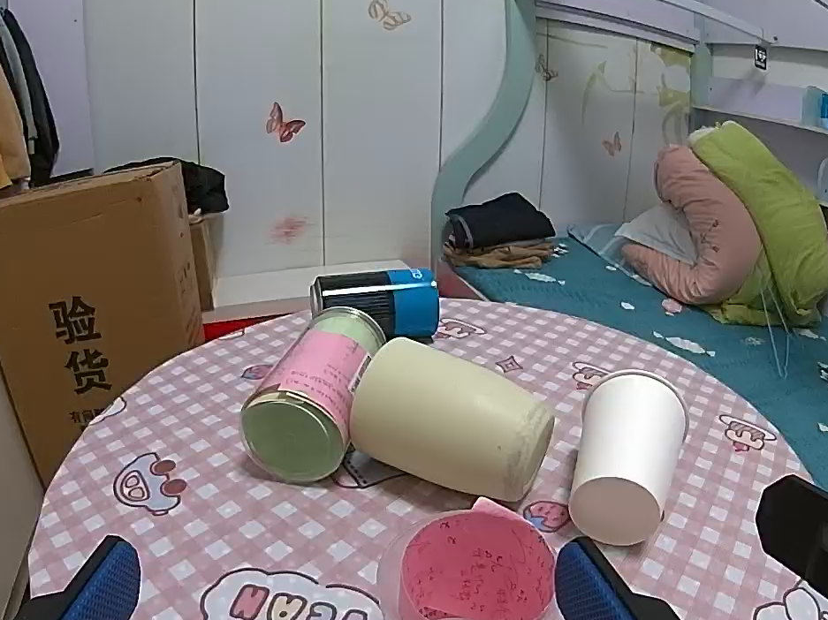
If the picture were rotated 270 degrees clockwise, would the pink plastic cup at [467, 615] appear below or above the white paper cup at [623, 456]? below
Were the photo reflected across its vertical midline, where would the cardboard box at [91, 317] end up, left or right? right
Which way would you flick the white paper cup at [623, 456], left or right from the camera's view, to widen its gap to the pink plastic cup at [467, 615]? right
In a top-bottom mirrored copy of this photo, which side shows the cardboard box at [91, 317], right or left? left
